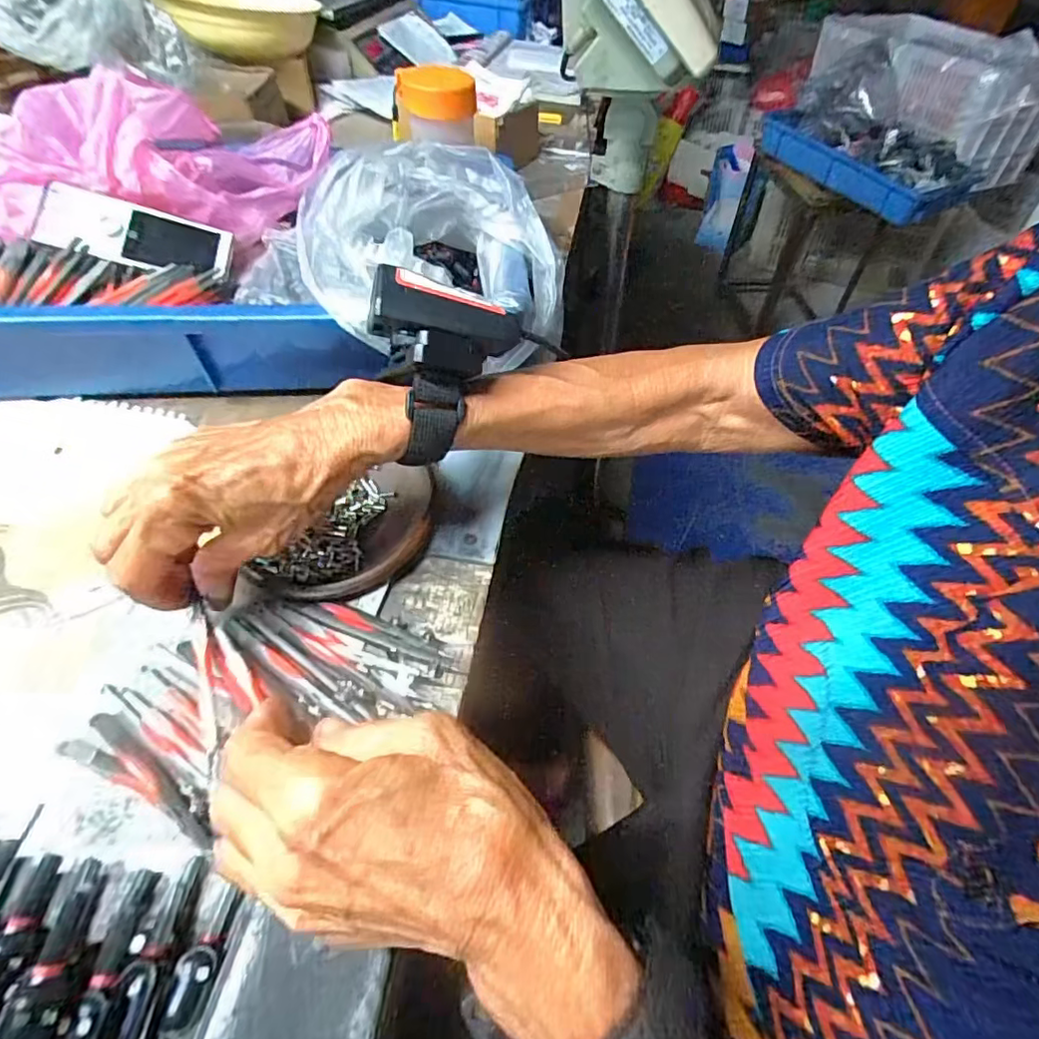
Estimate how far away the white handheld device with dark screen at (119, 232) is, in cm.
45.6
